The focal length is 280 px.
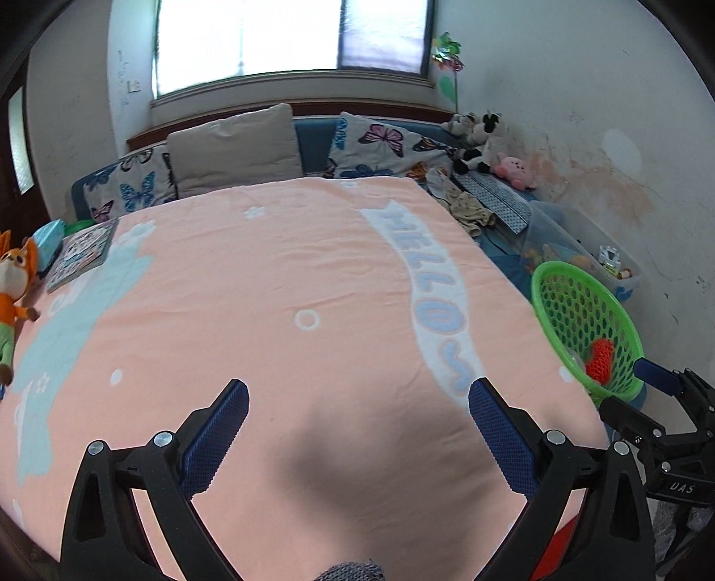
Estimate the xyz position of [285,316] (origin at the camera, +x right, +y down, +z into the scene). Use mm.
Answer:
(-75, 13, 284)

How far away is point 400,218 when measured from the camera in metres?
0.46

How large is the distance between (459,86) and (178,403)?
190.8 centimetres

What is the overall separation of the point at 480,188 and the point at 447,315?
109.0 cm

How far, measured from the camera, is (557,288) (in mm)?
410

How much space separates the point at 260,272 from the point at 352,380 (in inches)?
7.31

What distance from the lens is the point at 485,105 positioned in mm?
1119

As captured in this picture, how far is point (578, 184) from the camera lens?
0.77m

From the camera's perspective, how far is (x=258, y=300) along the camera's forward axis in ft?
0.98

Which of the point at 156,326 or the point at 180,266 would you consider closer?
the point at 156,326

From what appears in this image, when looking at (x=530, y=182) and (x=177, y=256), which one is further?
(x=530, y=182)

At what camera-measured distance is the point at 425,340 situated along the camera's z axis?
273 millimetres

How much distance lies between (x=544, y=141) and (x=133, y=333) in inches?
58.28

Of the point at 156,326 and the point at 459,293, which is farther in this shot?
the point at 459,293

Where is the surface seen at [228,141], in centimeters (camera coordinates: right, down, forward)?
(-53.9, -68.1, 91.9)

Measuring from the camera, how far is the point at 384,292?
0.32 m

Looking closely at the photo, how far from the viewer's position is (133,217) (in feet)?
1.48

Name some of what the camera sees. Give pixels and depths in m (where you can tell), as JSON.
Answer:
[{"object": "red mesh", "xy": [601, 358]}, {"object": "basket", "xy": [550, 273], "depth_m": 0.379}, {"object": "orange fox plush", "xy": [14, 286]}, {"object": "blanket", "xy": [313, 291], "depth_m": 0.313}, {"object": "picture book", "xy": [85, 255]}]
